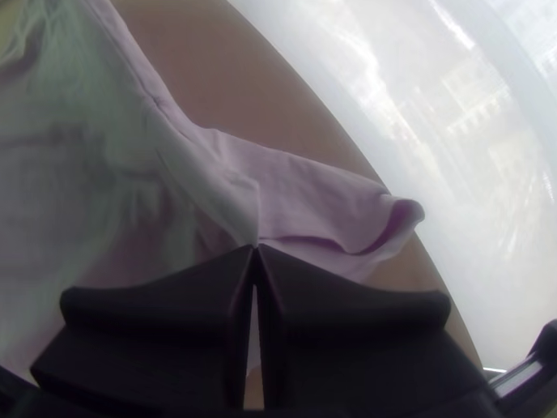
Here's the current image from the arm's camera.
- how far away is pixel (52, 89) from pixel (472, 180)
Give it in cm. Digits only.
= 66.1
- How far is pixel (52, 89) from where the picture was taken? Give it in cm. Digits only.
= 23.6
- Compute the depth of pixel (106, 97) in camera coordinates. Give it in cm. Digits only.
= 24.7
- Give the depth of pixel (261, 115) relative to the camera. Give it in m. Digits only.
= 0.311
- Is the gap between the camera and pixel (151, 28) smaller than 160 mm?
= no
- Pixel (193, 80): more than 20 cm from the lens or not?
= yes
